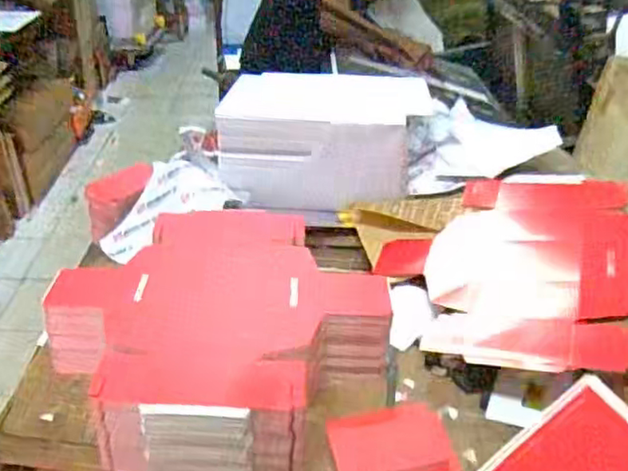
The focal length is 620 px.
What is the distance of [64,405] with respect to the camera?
0.857 metres

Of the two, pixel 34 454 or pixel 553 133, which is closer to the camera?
pixel 34 454

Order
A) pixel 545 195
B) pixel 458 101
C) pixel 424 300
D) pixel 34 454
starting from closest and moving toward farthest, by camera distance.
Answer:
1. pixel 34 454
2. pixel 424 300
3. pixel 545 195
4. pixel 458 101

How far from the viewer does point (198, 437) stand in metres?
0.730

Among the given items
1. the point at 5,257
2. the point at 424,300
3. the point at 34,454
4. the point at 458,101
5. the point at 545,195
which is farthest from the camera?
the point at 5,257

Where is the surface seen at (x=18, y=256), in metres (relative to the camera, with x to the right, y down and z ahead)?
(-1.309, 0.094, 2.630)

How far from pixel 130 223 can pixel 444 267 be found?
59.3 centimetres

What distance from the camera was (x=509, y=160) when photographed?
4.089 ft

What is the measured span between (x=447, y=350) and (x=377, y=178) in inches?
15.13

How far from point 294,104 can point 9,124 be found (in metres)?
1.800

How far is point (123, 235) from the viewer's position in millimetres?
1183

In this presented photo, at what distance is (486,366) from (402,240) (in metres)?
0.307

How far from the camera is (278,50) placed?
206.4cm

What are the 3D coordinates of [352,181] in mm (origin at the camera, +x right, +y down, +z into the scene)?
(72, -106, 1222)

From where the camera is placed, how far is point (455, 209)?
117.3 centimetres

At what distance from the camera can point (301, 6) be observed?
2.045 m

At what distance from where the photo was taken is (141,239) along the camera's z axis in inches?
45.89

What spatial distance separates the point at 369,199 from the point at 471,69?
1.180m

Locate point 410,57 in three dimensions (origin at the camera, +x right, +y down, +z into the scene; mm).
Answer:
(313, -589, 2074)

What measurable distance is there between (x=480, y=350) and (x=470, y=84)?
1.457 metres

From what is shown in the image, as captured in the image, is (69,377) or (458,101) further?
(458,101)

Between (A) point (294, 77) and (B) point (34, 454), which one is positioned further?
(A) point (294, 77)

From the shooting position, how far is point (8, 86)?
240.9cm
